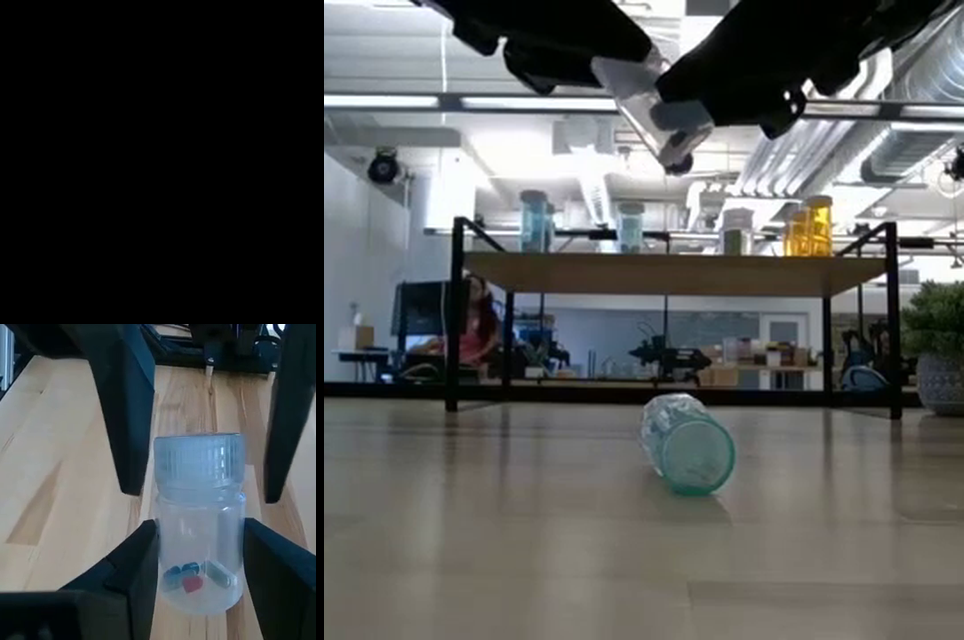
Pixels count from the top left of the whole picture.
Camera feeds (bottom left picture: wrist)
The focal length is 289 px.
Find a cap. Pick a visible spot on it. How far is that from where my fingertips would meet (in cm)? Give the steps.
Where the fingertips would meet: at (202, 531), depth ≈ 10.9 cm
Cap: at (200, 459), depth ≈ 9.4 cm
Ahead = object depth - fingertip depth = 9.4 - 10.9 = -1.5 cm
Right of the fingertips ≈ -0.2 cm
Down from the fingertips ≈ -2.6 cm
Total distance = sqrt(ahead^2 + right^2 + down^2) = sqrt((-1.5)^2 + (-0.2)^2 + (-2.6)^2) = 3.0 cm
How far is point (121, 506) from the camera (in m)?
0.312
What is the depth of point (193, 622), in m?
0.243
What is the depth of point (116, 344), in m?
0.092
